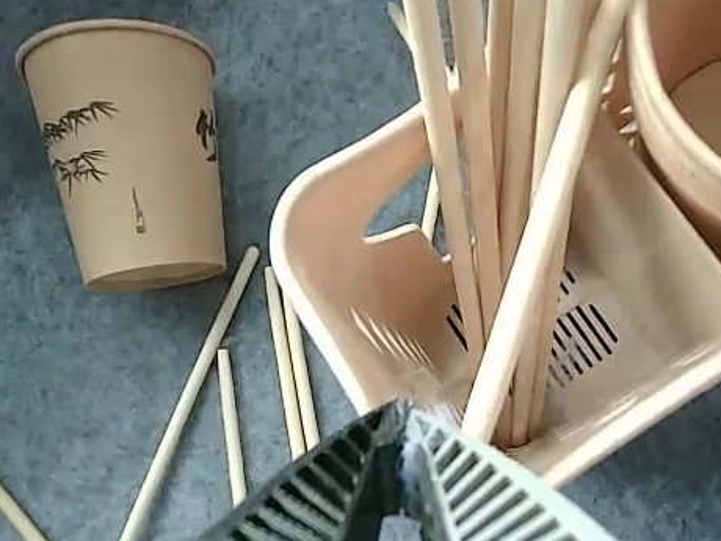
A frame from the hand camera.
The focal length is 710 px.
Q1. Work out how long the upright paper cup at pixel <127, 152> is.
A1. 10.1 cm

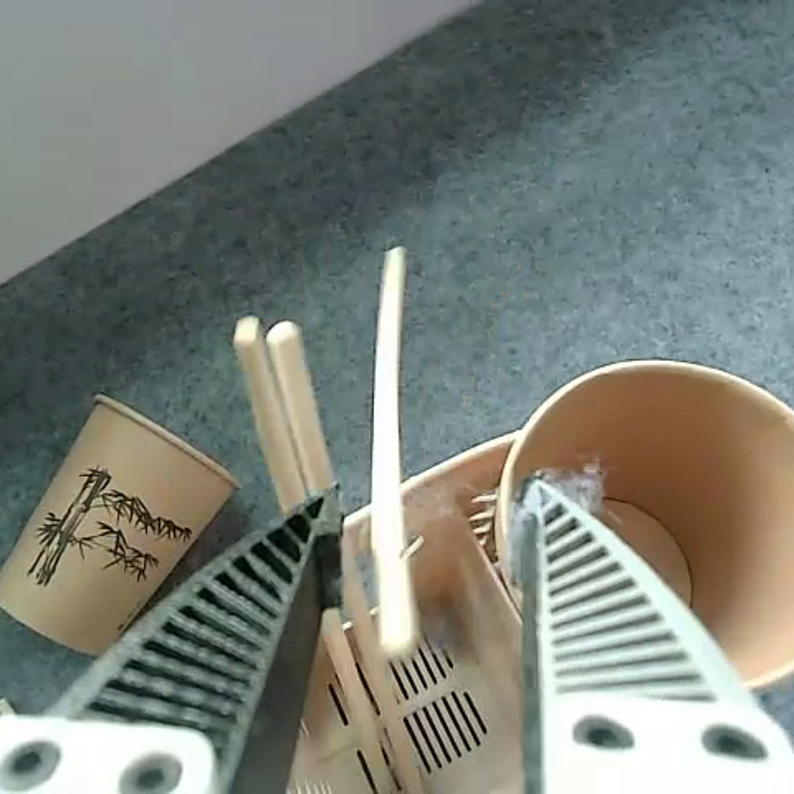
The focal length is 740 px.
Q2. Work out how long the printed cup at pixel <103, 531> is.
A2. 9.0 cm

